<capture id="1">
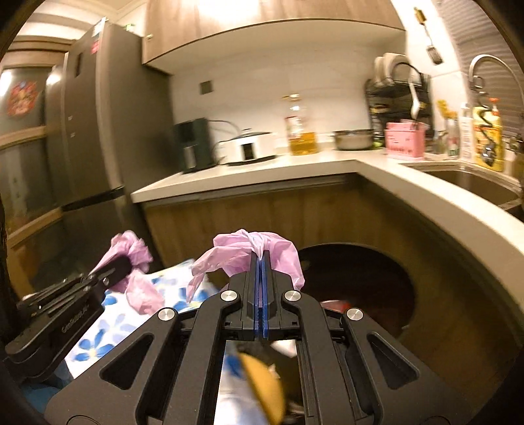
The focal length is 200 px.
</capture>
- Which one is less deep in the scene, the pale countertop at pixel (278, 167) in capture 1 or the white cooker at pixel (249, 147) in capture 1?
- The pale countertop.
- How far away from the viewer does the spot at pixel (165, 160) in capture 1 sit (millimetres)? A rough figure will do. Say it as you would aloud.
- One thousand one hundred eight millimetres.
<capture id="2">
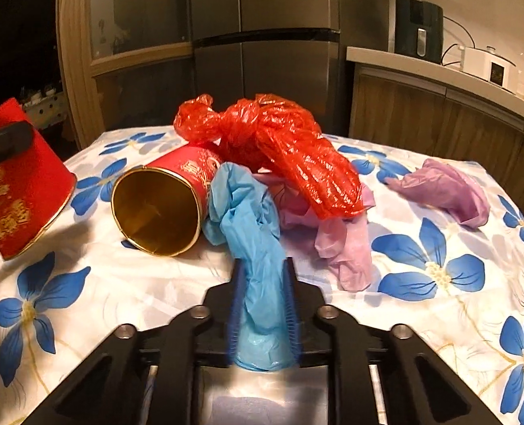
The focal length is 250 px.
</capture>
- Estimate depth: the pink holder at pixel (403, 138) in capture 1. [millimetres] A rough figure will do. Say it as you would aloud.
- Five hundred thirty-three millimetres.
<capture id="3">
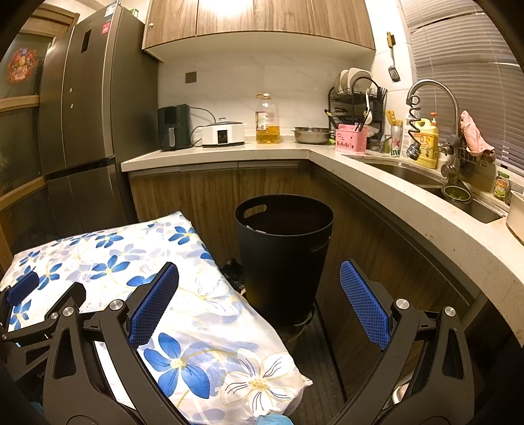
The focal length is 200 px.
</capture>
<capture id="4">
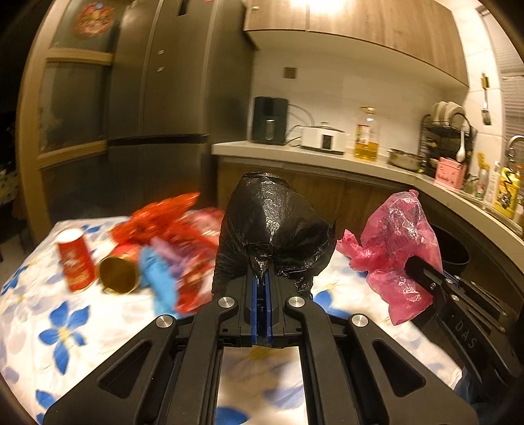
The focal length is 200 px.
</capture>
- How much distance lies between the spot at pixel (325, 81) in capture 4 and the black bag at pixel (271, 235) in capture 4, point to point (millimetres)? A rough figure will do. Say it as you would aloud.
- One thousand four hundred sixty-four millimetres.
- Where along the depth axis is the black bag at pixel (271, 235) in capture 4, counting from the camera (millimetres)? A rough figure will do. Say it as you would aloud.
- One hundred fourteen millimetres.
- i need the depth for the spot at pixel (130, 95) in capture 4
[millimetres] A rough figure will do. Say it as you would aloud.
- Seven hundred sixty-nine millimetres.
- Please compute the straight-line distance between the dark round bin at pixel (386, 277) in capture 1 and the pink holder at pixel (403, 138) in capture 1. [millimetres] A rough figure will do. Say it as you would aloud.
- Five hundred thirty-nine millimetres.
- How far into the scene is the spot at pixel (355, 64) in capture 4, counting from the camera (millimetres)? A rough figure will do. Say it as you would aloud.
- One thousand thirty-three millimetres.
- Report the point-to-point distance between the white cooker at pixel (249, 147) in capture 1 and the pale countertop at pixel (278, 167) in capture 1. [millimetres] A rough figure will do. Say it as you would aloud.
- Two hundred ninety-one millimetres.
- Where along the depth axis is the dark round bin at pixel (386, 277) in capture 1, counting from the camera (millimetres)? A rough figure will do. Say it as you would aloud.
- Two hundred fifty-six millimetres.
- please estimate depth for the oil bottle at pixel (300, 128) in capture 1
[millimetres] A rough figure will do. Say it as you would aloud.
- Nine hundred fifty-eight millimetres.
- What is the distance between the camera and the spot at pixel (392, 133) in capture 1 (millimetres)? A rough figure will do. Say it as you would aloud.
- Five hundred seventy-six millimetres.
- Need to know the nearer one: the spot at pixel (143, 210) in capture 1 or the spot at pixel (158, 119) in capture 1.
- The spot at pixel (143, 210) in capture 1.
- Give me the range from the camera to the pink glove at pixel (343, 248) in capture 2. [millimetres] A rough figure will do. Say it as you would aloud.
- One hundred forty-seven millimetres.
